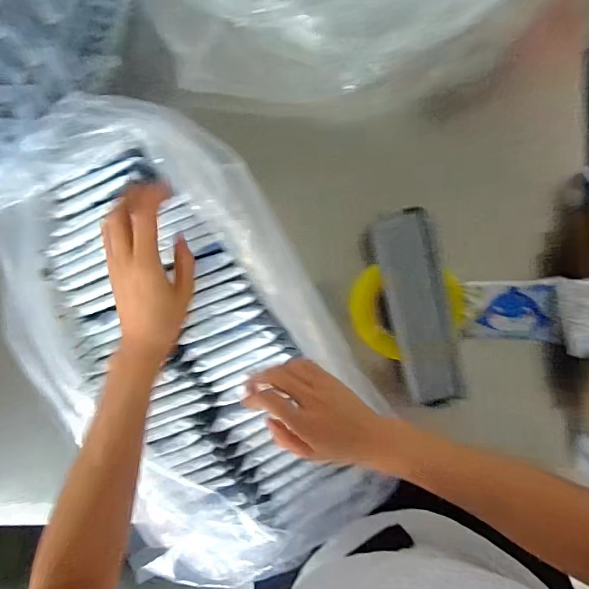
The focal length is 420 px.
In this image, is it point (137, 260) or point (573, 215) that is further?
point (573, 215)

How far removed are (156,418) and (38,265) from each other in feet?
0.858

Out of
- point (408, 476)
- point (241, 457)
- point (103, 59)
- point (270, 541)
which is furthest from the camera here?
point (103, 59)

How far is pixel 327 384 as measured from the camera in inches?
16.05

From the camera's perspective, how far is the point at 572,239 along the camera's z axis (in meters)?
0.640

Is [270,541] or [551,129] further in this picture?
[551,129]

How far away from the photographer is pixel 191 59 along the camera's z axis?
0.611m

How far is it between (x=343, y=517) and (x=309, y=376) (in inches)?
8.30

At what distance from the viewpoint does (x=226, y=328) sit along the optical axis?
53.8 cm

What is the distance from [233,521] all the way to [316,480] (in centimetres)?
11.7

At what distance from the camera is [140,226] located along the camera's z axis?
0.332 meters

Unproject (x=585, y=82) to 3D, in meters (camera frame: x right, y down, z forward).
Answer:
(0.368, -0.269, 0.591)

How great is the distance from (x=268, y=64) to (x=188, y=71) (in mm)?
116

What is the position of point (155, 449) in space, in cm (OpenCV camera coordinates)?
(-18.6, 20.7, 54.2)

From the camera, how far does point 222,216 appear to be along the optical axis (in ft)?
1.661

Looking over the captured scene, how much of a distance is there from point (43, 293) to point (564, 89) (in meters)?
0.746

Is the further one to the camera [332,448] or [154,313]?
[332,448]

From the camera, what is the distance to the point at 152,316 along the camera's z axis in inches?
13.46

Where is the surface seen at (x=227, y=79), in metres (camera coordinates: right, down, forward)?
(-0.100, -0.314, 0.633)

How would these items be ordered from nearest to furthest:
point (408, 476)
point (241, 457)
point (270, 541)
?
point (408, 476) → point (270, 541) → point (241, 457)

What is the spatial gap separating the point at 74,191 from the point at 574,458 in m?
0.824

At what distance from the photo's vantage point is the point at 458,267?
76.9 cm

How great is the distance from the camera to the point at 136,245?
329 millimetres
